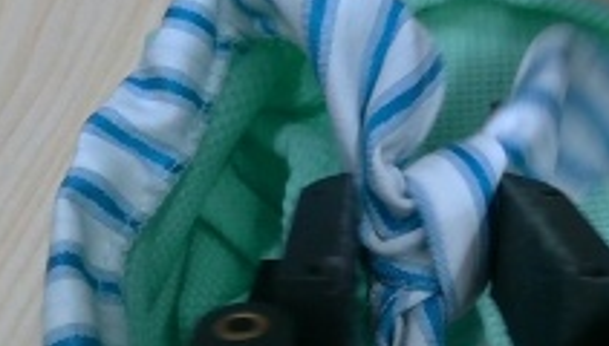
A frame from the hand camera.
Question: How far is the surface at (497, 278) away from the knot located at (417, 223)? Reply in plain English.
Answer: The real-world distance between the surface at (497, 278) and the knot located at (417, 223) is approximately 1.5 centimeters.

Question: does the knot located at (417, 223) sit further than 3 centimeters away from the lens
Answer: Yep.

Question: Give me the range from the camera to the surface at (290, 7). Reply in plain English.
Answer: Measured from the camera, the surface at (290, 7) is 9.5 centimeters away.

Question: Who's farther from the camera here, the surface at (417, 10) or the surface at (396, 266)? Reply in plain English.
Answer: Between the surface at (417, 10) and the surface at (396, 266), the one lying at greater depth is the surface at (417, 10).

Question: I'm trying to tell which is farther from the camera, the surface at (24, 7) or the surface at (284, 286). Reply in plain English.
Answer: Of the pair the surface at (24, 7) and the surface at (284, 286), the one farther out is the surface at (24, 7).

